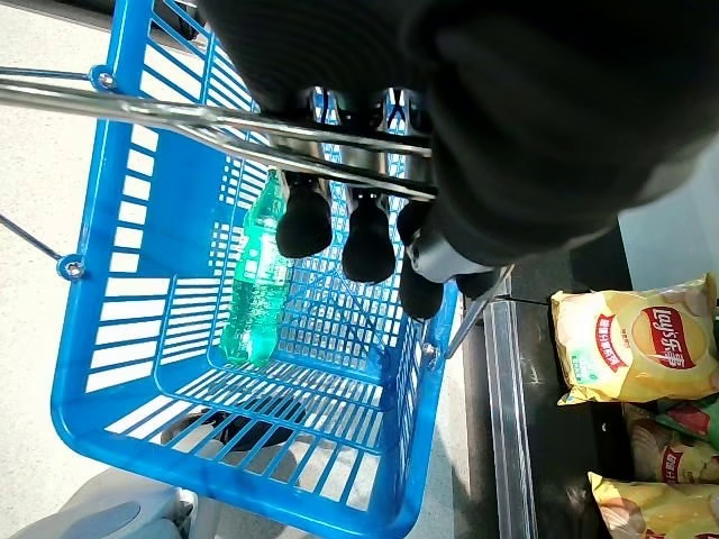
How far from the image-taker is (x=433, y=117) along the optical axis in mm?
61

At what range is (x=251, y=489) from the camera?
0.710 ft

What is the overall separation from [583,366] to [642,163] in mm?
513

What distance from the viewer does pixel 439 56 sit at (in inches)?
2.13

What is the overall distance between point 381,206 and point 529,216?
83mm

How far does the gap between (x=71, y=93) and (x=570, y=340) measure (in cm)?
55.7

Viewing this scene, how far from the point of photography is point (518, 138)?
0.053 metres

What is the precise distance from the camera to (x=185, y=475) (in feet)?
0.707

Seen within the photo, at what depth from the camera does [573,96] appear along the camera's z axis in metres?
0.046

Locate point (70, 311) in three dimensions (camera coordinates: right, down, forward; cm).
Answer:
(-18.9, 1.4, 22.5)

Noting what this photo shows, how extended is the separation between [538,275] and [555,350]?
0.382 feet

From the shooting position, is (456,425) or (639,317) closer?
(639,317)

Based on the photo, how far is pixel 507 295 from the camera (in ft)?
1.732

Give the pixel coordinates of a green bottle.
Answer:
(256, 282)

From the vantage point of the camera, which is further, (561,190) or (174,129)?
(174,129)

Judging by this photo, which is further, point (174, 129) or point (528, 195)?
point (174, 129)

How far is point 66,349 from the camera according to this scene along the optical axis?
0.226 metres

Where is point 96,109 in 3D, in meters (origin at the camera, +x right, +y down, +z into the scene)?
(-0.071, -0.047, 0.092)
